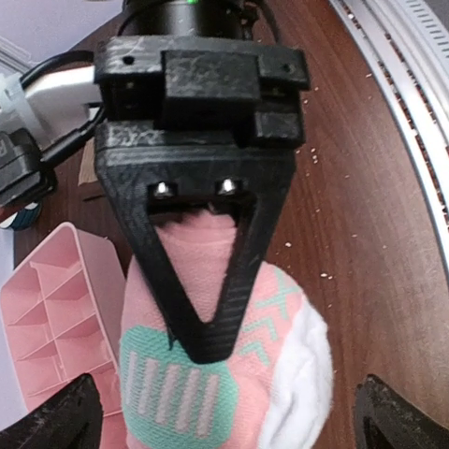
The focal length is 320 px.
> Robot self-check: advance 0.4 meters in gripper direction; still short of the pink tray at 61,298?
no
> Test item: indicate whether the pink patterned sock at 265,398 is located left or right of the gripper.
That's right.
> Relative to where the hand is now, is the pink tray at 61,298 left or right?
Left, as far as I can tell.
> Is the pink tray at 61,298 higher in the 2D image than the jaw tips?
Yes.
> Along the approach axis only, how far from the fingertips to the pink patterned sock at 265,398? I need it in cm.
It's 0.5 centimeters.
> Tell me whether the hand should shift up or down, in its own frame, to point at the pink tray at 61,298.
Move the gripper down.
